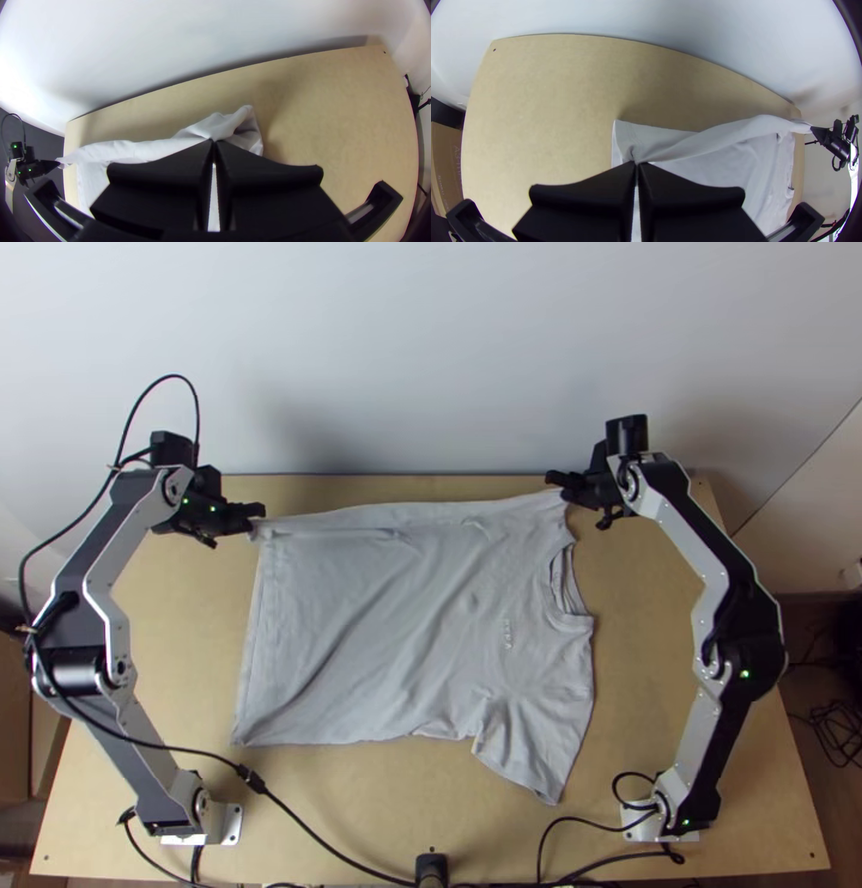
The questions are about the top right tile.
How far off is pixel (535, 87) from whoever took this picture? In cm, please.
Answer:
It's 18.5 cm away.
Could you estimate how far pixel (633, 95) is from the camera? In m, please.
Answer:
Depth: 0.221 m.
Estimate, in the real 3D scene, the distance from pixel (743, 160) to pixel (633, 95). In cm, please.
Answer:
I get 24.6 cm.
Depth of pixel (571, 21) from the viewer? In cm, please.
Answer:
Its depth is about 19.9 cm.
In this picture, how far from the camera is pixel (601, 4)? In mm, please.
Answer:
Maybe 177 mm.
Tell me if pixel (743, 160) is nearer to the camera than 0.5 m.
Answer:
Yes
